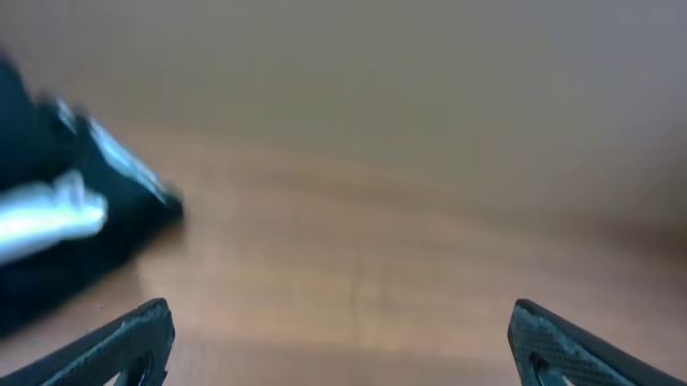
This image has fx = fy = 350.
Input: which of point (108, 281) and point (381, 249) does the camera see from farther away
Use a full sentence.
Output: Of point (108, 281) and point (381, 249), the one with the larger depth is point (381, 249).
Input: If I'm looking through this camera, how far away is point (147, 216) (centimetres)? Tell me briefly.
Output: The depth of point (147, 216) is 33.8 centimeters.
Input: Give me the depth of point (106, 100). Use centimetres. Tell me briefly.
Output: Measured from the camera, point (106, 100) is 54.0 centimeters away.
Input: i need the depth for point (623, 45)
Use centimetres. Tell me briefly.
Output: The scene depth at point (623, 45) is 54.7 centimeters.
